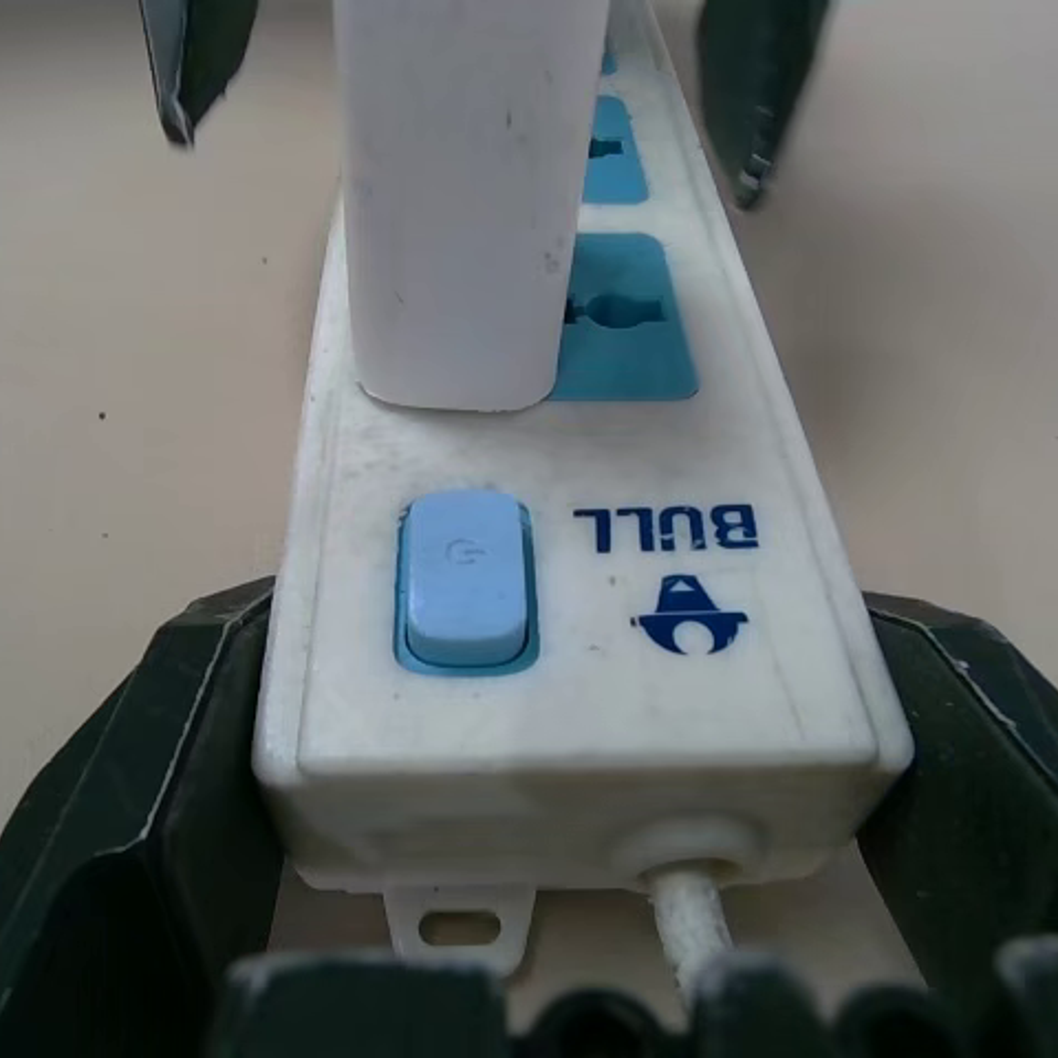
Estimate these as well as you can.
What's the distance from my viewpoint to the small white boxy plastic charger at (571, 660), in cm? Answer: approx. 7.7cm
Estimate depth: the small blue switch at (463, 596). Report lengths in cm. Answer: approx. 7.7cm
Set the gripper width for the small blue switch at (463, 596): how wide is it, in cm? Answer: approx. 1.1cm
